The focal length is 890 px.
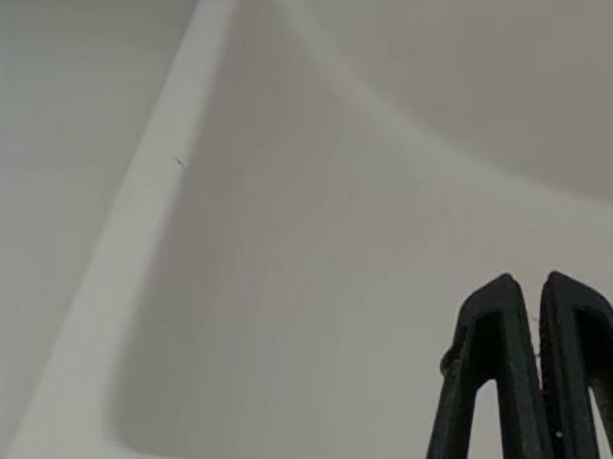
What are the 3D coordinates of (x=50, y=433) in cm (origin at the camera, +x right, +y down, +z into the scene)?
(-4.3, 3.5, 15.4)

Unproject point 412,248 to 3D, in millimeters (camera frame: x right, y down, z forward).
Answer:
(45, 9, 381)

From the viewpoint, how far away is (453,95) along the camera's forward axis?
1.426 feet

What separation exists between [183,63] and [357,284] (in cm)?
11.5

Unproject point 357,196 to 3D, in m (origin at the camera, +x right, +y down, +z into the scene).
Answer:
(0.023, -0.014, 0.394)

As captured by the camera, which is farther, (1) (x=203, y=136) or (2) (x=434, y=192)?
(2) (x=434, y=192)

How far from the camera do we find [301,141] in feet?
1.24

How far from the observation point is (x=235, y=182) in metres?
0.28

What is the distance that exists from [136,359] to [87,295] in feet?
0.06

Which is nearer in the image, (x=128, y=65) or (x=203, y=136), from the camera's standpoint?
(x=203, y=136)

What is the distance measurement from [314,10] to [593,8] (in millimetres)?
131

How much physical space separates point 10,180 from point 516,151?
229mm

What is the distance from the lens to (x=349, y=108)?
42.8 centimetres

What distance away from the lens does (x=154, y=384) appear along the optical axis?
18.3 cm

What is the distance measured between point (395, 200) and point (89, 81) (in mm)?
147

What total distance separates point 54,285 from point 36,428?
15.3cm

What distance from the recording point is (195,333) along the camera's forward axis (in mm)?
216

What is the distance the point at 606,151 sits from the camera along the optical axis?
1.432ft

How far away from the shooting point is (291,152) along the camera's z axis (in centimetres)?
36.4

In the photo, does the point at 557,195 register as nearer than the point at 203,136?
No

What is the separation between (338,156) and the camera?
0.40 m
